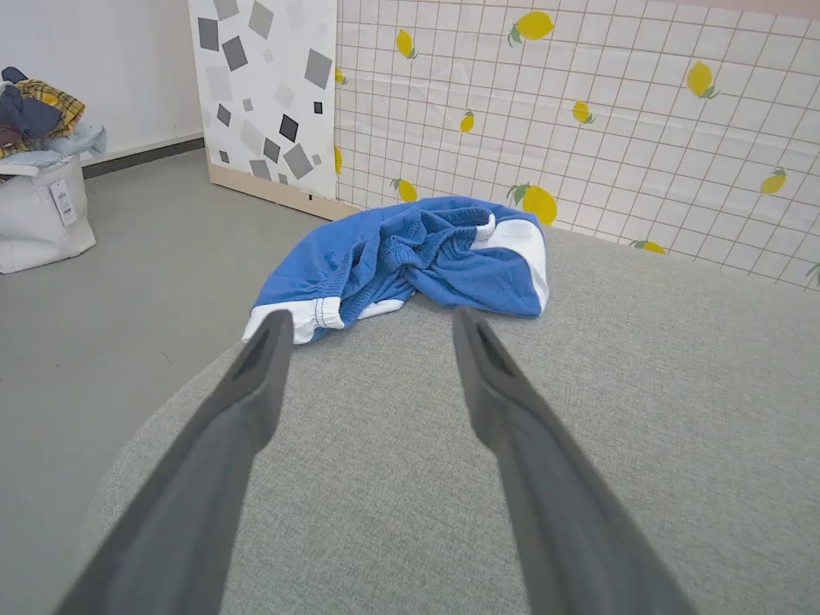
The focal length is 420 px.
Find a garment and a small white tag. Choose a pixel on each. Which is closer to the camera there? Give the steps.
Garment: pixel (450, 246), depth ≈ 34.3 cm
Small white tag: pixel (60, 189), depth ≈ 102.9 cm
Depths: 34.3 < 102.9
Answer: garment
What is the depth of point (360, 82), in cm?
103.6
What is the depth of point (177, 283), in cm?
102.9
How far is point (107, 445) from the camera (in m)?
0.65
